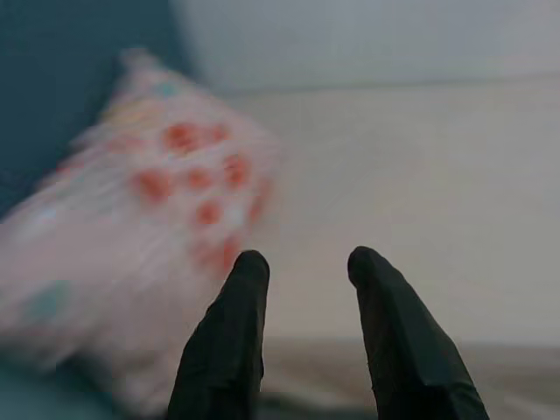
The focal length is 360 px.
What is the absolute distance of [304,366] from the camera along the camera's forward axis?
0.537 m

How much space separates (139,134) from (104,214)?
177 millimetres

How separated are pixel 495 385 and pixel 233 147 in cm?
58.7

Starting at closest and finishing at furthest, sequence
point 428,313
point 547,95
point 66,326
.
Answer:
1. point 428,313
2. point 66,326
3. point 547,95

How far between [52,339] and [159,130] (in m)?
0.363

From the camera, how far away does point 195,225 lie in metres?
0.555

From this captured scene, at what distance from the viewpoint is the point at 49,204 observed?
0.476 meters

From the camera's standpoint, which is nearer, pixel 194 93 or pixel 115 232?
pixel 115 232

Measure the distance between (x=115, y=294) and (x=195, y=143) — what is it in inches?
12.21

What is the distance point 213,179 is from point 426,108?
62.1 centimetres

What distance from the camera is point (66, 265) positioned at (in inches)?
17.29

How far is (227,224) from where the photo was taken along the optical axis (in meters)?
0.610

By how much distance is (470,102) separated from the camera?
919 millimetres

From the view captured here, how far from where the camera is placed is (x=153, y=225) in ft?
1.673

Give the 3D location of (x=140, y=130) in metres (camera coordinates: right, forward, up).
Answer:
(-0.243, 0.613, 0.136)

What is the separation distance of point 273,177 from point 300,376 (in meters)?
0.431

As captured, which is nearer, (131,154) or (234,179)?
(131,154)

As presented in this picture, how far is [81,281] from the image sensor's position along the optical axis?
437mm

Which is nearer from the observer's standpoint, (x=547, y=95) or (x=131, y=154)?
(x=131, y=154)

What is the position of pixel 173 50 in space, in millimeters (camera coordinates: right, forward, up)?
(-299, 984, 441)

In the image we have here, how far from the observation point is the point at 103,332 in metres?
0.446

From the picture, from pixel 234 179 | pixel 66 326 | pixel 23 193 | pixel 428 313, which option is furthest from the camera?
pixel 234 179

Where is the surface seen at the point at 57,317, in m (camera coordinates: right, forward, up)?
(-0.264, 0.419, -0.126)
